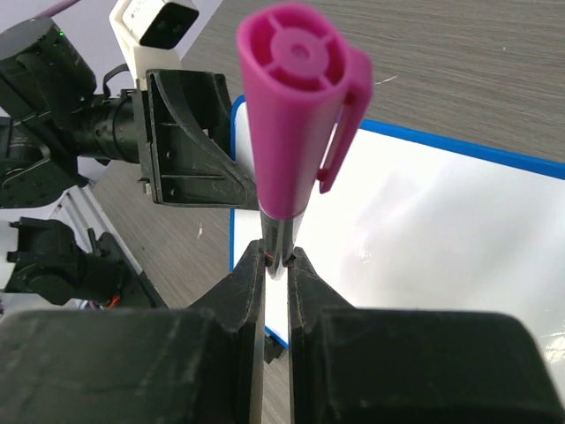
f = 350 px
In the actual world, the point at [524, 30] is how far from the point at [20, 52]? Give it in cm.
Approximately 41.7 cm.

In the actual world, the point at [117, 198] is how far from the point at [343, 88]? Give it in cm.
Approximately 61.5 cm.

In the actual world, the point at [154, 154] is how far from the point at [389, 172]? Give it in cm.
Approximately 16.6 cm.

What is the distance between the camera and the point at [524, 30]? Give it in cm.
Close to 32.1 cm.

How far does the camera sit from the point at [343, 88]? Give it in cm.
Close to 4.9 cm.

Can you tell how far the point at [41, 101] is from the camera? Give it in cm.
It's 25.6 cm away.

